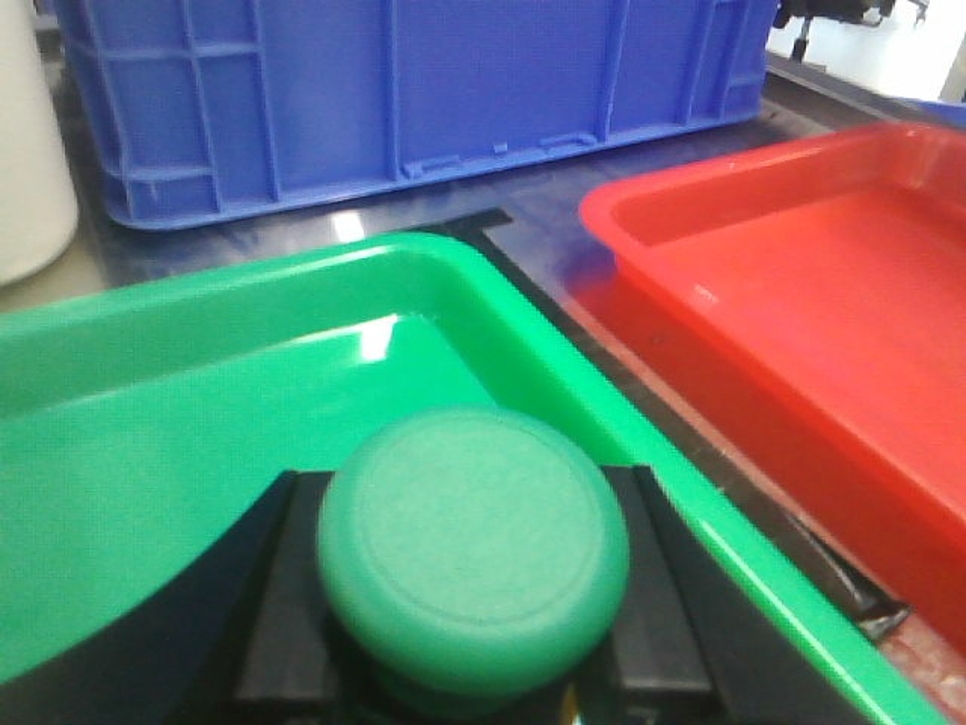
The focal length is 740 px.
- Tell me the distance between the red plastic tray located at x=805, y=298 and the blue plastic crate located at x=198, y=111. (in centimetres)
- Straight line: 28.7 centimeters.
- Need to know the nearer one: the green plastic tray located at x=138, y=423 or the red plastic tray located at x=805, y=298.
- The closer one is the green plastic tray.
